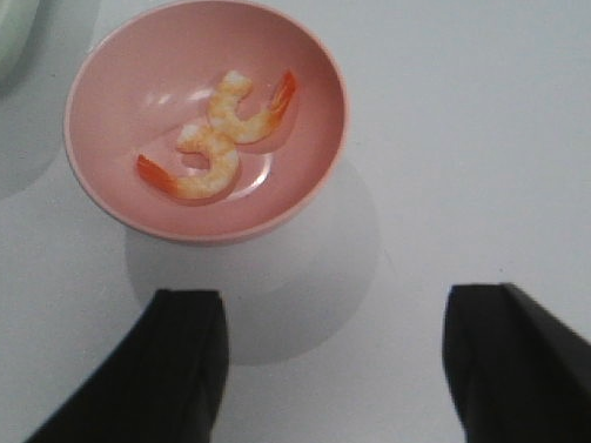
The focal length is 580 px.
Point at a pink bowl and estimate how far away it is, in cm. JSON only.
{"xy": [146, 82], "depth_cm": 31.4}
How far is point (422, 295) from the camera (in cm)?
30.7
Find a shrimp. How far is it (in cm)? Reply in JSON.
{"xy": [235, 87], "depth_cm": 32.8}
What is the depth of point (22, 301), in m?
0.29
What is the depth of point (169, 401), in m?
0.09
